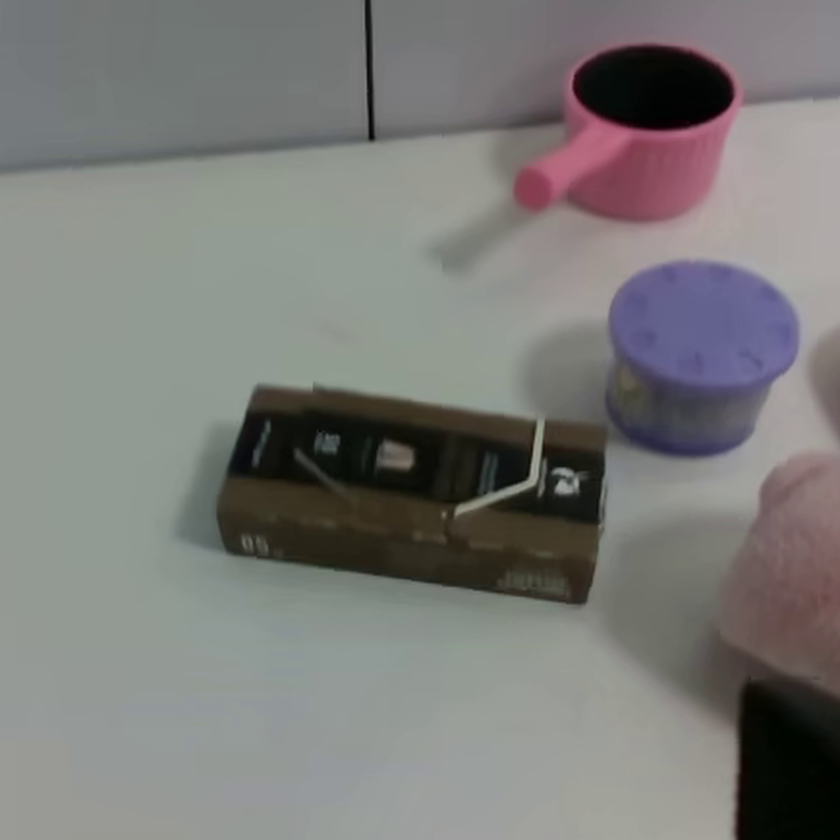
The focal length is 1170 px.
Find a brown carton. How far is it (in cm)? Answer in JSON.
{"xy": [412, 512], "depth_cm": 47.3}
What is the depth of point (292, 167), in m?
0.709
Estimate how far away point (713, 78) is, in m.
0.642
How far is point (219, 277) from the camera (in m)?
0.642
